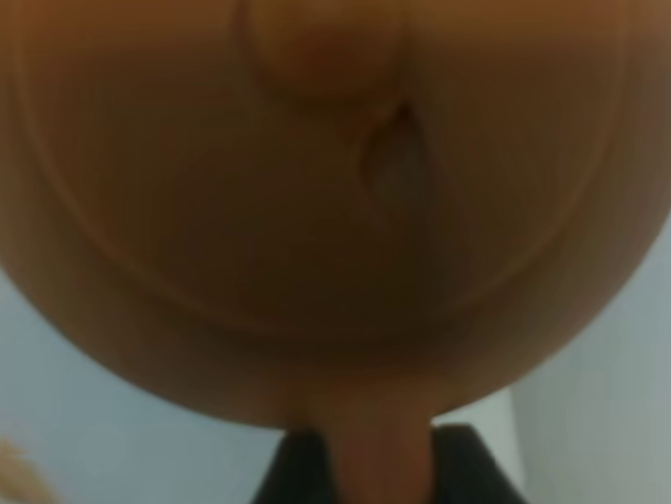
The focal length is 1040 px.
[INFO] farther object (pixel [28, 361] | pixel [559, 475]): pixel [559, 475]
[INFO] pixel [603, 450] range from camera (cm): 35
[INFO] pixel [120, 446] / pixel [559, 475] distance (cm): 17
[INFO] pixel [72, 385] camera depth (cm): 23
[INFO] depth margin pixel [120, 446] over pixel [484, 458] (cm): 14
[INFO] line length pixel [72, 385] to pixel [484, 458] (cm): 15
[INFO] point-to-point distance pixel [23, 385]–pixel [603, 450] (cm): 20
